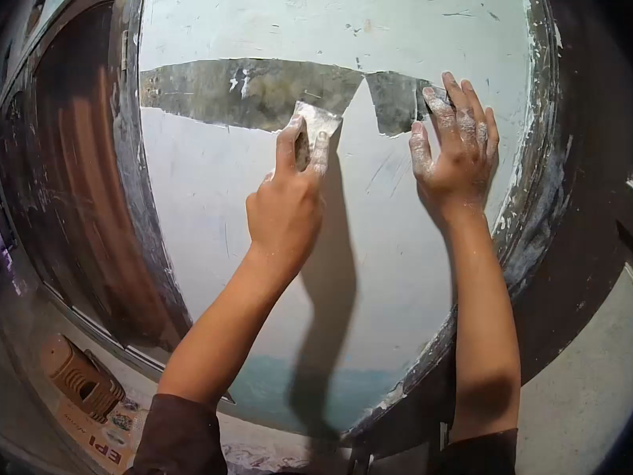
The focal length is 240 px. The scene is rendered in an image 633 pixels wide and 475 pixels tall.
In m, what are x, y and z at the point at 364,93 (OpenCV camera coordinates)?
(0.058, -0.167, 0.243)

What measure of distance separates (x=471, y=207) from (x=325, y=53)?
244 mm

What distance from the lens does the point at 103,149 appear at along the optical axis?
0.64m

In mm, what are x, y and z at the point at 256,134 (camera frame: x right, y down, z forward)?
(-76, -136, 292)

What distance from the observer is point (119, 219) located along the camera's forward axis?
31.77 inches

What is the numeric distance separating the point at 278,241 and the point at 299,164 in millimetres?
98

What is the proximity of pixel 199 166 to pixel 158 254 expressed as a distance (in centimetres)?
26.5

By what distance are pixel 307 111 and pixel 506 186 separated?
288mm

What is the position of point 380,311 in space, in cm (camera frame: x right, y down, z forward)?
(11.8, 13.4, 42.0)

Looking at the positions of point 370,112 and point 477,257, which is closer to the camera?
point 477,257

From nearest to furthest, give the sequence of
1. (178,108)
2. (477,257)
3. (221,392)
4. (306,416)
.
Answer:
(477,257), (221,392), (178,108), (306,416)

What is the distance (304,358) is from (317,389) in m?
0.19

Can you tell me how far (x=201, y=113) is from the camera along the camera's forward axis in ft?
0.92

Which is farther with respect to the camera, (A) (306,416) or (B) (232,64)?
(A) (306,416)

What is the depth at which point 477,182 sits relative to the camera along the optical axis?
0.23 metres

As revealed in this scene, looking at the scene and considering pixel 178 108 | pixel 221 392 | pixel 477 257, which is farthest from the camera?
pixel 178 108

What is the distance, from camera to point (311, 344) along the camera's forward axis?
20.32 inches

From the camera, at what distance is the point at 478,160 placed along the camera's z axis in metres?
0.22

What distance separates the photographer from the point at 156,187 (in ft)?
1.18

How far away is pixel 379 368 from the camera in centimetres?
52.6

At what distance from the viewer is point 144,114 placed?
0.29m

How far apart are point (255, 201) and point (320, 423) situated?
1.08 metres
